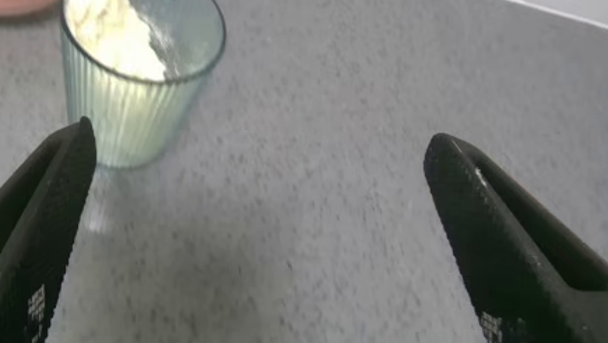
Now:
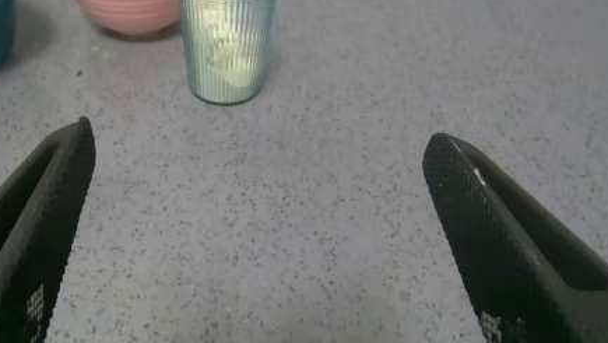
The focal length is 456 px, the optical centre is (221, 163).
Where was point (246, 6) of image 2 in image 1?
[173, 86]
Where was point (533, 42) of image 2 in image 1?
[472, 89]
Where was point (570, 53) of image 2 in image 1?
[503, 111]
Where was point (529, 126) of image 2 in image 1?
hidden
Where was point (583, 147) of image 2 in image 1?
hidden
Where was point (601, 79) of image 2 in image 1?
[525, 151]
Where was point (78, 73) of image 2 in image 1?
out of view
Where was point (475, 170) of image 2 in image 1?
on the gripper
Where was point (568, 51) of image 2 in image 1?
[501, 106]
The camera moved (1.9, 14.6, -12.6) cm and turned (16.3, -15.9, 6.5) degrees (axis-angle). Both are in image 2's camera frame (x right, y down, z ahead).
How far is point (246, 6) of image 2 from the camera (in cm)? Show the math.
In image 1: (173, 86)
Lens distortion: small
With the camera's turn undone = (173, 86) rotated by (-16.3, 15.9, -6.5) degrees = (300, 216)
Disparity in y = 216 − 6 = 210 px
Pixels from centre = 216 − 163 = 53 px
Depth = (focal length × move down − pixels from centre × move ahead) ÷ disparity = (456 × 14.6 − 53 × (-12.6)) ÷ 210 = (6657.6 − (-667.8)) ÷ 210 = 7325.4 ÷ 210 = 34.9 cm
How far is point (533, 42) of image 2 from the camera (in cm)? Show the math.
In image 1: (472, 89)
Lens distortion: small
With the camera's turn undone = (472, 89) rotated by (-16.3, 15.9, -6.5) degrees = (661, 176)
Disparity in y = 176 − 42 = 134 px
Pixels from centre = 176 − 163 = 13 px
Depth = (focal length × move down − pixels from centre × move ahead) ÷ disparity = (456 × 14.6 − 13 × (-12.6)) ÷ 134 = (6657.6 − (-163.8)) ÷ 134 = 6821.4 ÷ 134 = 50.9 cm
